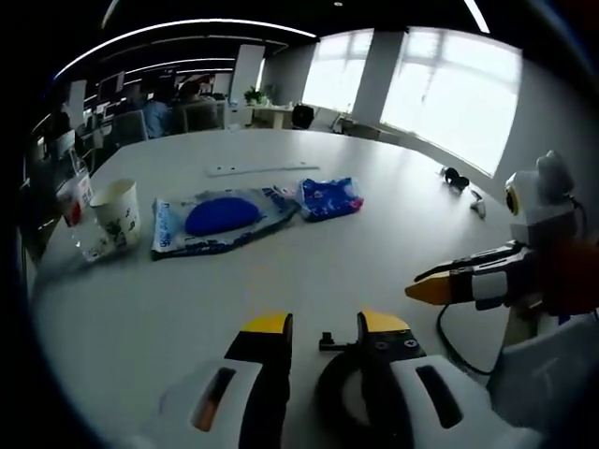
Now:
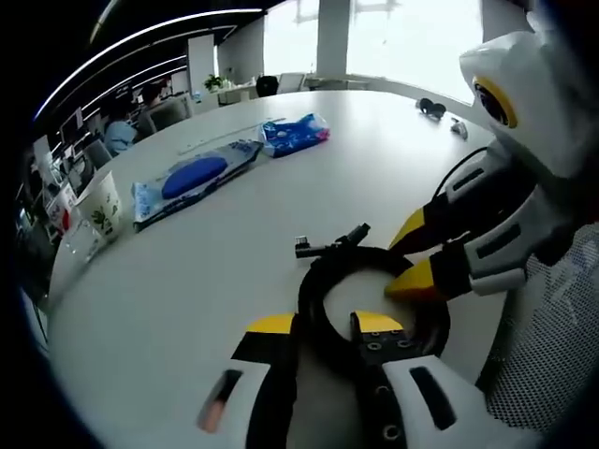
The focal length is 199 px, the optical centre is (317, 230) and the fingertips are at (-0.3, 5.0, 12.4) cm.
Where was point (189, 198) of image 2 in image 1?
[216, 245]
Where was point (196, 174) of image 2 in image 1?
[225, 216]
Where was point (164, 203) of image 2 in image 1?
[187, 239]
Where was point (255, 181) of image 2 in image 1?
[286, 243]
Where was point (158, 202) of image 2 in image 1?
[181, 234]
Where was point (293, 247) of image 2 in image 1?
[318, 341]
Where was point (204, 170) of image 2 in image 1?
[235, 215]
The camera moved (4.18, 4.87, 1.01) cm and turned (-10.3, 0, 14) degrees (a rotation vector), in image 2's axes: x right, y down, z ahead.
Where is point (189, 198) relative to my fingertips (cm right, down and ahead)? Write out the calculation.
Match in image 1: (216, 245)
Lens distortion: too large to triangulate
Depth by eye: about 20.9 cm
Right of the camera: about -16.1 cm
Down from the camera: about -4.0 cm
Offset = (right, down, depth) - fingertips = (-16.1, -4.0, 20.9) - (-0.3, 5.0, 12.4) = (-15.8, -9.0, 8.5) cm
Between the fingers? no
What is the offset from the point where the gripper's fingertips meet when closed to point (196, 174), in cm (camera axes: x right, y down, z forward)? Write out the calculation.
Match in image 1: (225, 216)
Lens distortion: too large to triangulate
Depth by eye: about 23.8 cm
Right of the camera: about -17.6 cm
Down from the camera: about -8.1 cm
Offset = (right, down, depth) - fingertips = (-17.6, -8.1, 23.8) - (-0.3, 5.0, 12.4) = (-17.3, -13.1, 11.4) cm
Between the fingers? no
